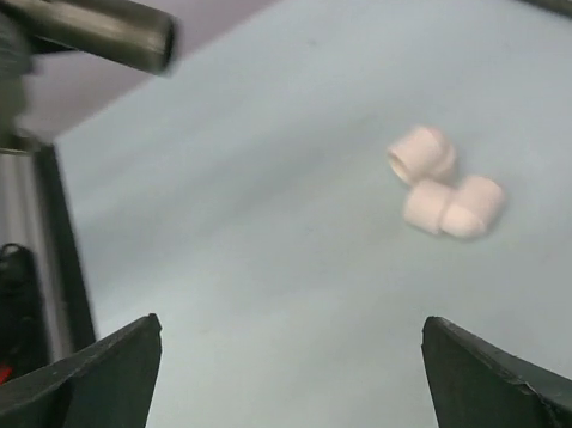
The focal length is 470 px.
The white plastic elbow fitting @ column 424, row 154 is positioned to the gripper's right.
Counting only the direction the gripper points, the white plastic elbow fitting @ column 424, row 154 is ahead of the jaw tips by 8.0 in.
